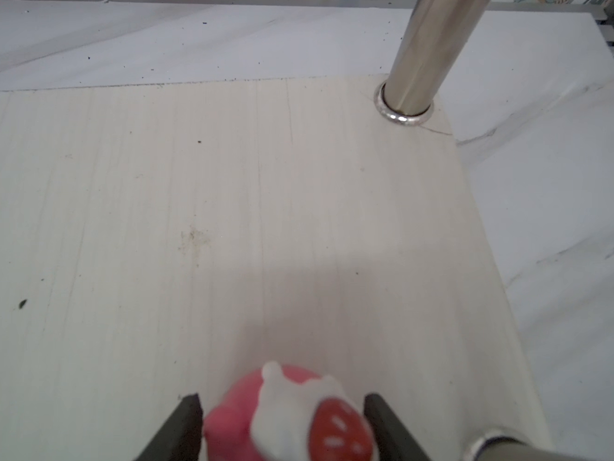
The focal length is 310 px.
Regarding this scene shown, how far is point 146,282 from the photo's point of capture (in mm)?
125

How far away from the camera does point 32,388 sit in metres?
0.11

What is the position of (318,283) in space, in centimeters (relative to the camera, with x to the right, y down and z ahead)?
(0.4, 2.1, 13.1)

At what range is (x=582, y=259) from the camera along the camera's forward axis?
22.1 cm

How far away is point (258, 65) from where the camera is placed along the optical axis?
0.27m

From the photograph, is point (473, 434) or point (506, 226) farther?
point (506, 226)

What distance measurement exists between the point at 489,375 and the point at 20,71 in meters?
0.38

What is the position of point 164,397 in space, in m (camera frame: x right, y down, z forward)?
(-0.053, 0.057, 0.109)

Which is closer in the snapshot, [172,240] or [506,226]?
[172,240]

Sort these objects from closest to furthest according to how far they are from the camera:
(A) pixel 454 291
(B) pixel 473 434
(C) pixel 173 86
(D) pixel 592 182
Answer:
(B) pixel 473 434 → (A) pixel 454 291 → (C) pixel 173 86 → (D) pixel 592 182

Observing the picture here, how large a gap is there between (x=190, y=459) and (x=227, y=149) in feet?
0.39

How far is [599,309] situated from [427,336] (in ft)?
0.51

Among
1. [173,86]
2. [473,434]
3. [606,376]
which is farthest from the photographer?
[606,376]

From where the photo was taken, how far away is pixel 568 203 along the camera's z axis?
9.35 inches

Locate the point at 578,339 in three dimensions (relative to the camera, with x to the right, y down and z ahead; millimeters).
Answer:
(160, 61, 201)

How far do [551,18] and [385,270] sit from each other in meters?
0.33

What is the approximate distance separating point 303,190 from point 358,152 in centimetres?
3.5

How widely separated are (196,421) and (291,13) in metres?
0.32

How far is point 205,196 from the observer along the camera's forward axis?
14.2 centimetres

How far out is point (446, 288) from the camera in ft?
0.44

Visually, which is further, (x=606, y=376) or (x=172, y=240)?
(x=606, y=376)

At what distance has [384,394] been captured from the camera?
117 millimetres

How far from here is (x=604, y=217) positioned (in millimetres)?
235
